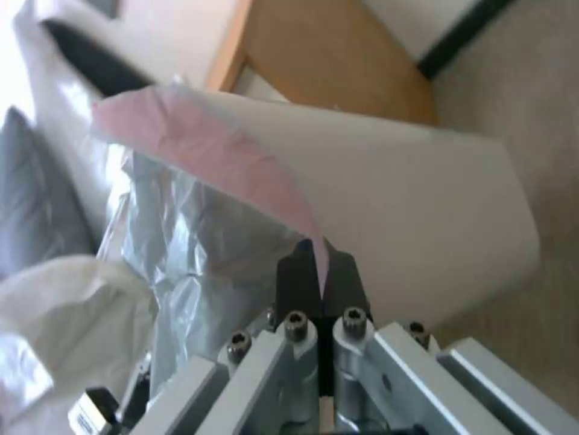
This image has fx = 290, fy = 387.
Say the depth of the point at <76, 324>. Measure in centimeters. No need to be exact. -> 49
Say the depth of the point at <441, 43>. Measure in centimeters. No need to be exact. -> 65
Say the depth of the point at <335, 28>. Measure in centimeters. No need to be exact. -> 51
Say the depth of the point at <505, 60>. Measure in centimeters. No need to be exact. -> 55
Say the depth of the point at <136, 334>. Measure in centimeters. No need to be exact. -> 55
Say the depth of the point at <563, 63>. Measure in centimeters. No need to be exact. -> 47
